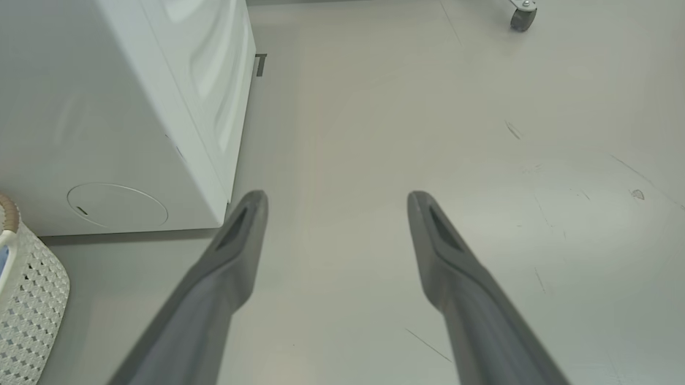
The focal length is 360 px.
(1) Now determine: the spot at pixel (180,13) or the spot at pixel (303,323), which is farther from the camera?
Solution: The spot at pixel (303,323).
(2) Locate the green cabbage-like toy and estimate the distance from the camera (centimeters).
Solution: I can't find the green cabbage-like toy in this picture.
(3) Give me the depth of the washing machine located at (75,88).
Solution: 27.4 centimetres.
